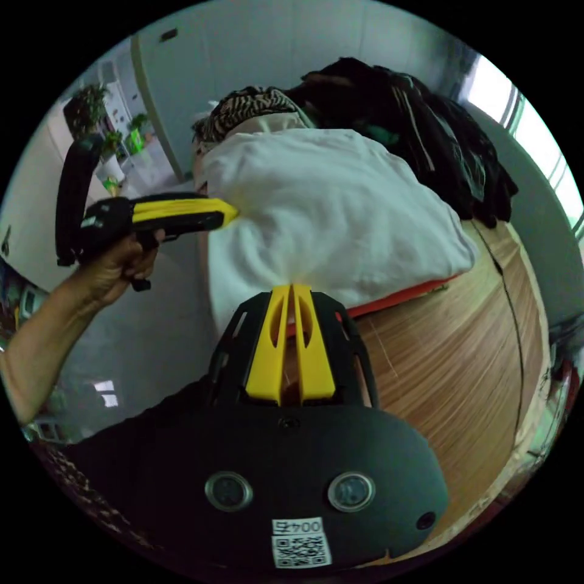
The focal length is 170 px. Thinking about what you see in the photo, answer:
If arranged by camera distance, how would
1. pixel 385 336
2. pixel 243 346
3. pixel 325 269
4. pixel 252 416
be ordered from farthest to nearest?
pixel 385 336, pixel 325 269, pixel 243 346, pixel 252 416

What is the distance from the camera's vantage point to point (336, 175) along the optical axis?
0.186m

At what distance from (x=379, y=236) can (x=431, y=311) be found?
178 mm

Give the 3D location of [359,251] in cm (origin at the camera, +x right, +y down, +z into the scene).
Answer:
(7.2, -4.9, 17.5)

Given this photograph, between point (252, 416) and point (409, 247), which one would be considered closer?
point (252, 416)

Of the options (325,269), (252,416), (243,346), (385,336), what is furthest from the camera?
(385,336)

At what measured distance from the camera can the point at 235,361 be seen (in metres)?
0.069

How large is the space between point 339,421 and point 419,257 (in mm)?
219

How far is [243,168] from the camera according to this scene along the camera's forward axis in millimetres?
190

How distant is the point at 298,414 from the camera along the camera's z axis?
0.047m

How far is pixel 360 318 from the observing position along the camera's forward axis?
0.735 ft

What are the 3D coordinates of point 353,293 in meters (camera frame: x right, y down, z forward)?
(0.065, -0.003, 0.179)

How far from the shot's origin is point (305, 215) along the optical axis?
0.179 meters

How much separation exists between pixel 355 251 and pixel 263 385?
162 millimetres

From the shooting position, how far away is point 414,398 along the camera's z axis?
18.8 centimetres

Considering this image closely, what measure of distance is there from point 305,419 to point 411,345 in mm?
245

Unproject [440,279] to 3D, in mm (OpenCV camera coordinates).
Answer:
(210, -24, 189)

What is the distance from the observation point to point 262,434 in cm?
4.2

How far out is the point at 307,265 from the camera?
0.176m

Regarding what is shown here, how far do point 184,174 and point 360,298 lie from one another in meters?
1.688

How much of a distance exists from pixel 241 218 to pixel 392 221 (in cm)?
18.6

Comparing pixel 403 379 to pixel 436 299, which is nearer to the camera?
pixel 403 379
